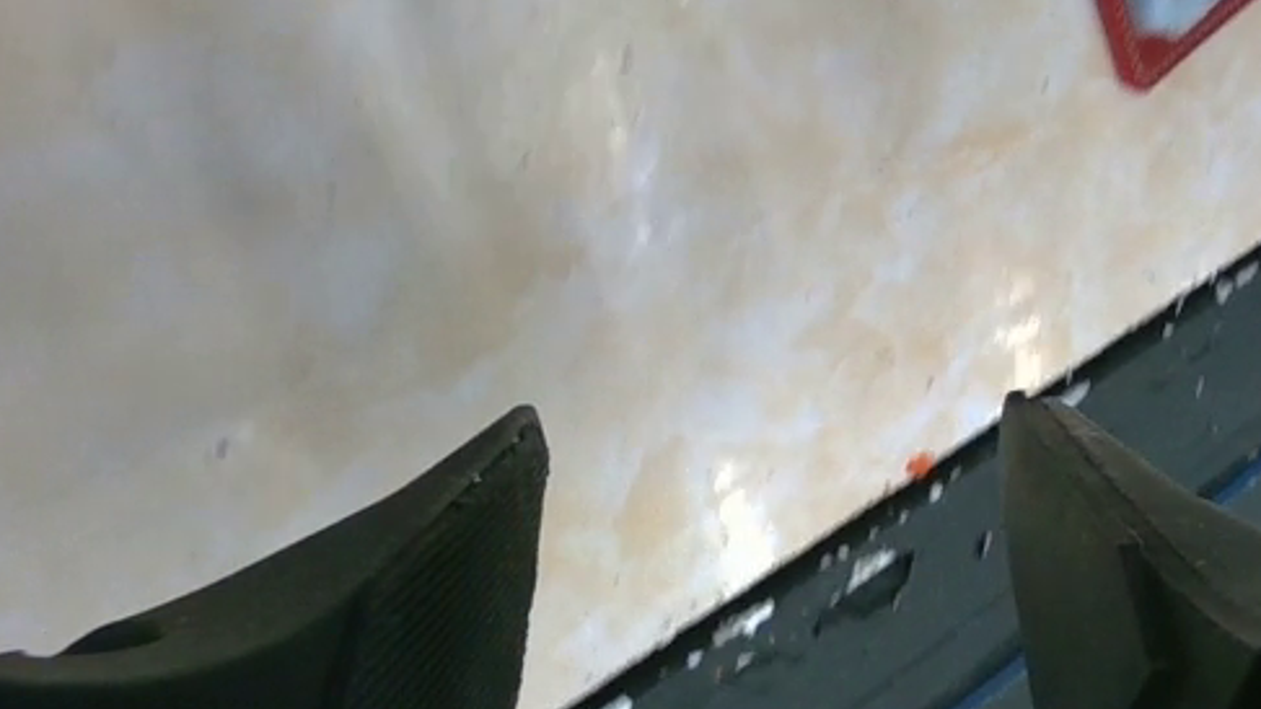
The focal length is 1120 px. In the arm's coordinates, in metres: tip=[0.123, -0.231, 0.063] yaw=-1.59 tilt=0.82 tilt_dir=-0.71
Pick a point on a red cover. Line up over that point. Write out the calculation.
Red cover: pixel (1148, 50)
Going straight down, the gripper lands at: (618, 328)
Offset right in the picture ≈ 0.126 m
Offset up in the picture ≈ 0.042 m
Picture right, in the arm's axes = (cos(yaw), sin(yaw)) = (cos(-1.59), sin(-1.59)) = (-0.019, -1.000)
Picture up, in the arm's axes = (-sin(yaw), cos(yaw)) = (1.000, -0.019)
Move = offset right × picture right + offset up × picture up = 0.126 × (-0.019, -1.000) + 0.042 × (1.000, -0.019) = (0.040, -0.127) m
Goal = tip + move = (0.123, -0.231) + (0.040, -0.127) = (0.163, -0.358) m
Distance to move = √(0.040² + (-0.127)²) = 0.133 m
Lined up before moving (within 0.02 m)? 0.133 ≥ 0.02, so no
